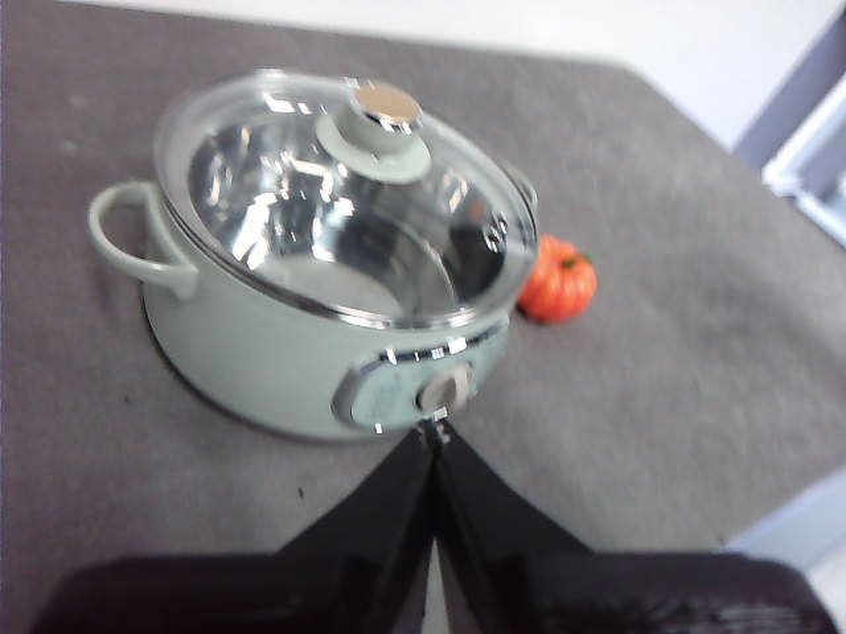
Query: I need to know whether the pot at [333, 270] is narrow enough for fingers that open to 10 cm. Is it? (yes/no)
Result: no
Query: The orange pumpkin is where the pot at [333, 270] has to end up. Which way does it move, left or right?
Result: right
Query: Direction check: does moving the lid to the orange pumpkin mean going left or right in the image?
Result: right
